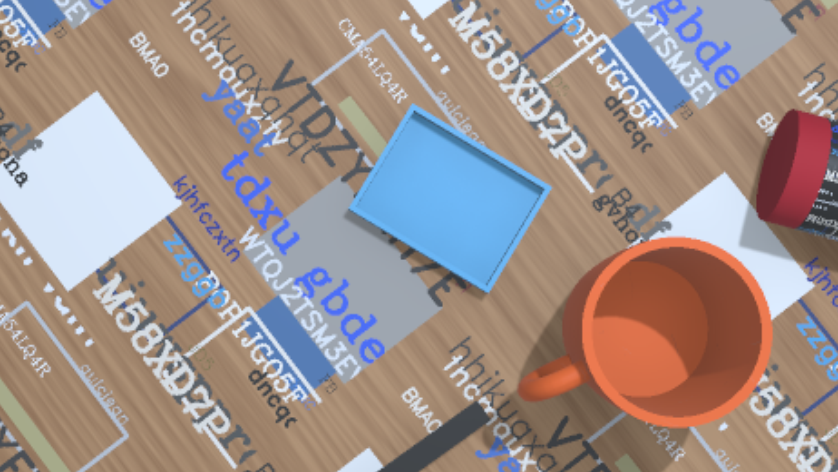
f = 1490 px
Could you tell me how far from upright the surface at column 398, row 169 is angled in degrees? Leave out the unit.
90
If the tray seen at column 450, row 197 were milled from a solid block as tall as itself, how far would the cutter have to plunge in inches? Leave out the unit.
0.3
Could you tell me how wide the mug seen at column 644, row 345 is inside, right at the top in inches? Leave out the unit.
2.8
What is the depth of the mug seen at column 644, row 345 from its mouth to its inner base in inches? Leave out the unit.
3.2
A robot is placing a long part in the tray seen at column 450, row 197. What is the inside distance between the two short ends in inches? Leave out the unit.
2.9
